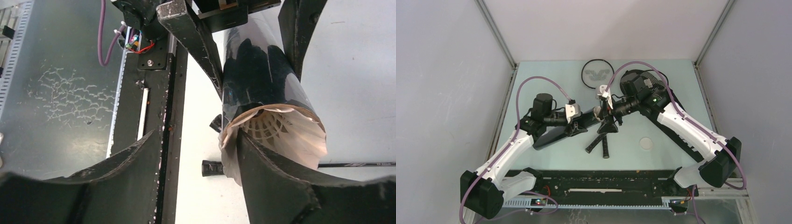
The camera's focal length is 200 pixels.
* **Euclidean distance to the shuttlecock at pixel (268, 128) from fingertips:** 0.064 m
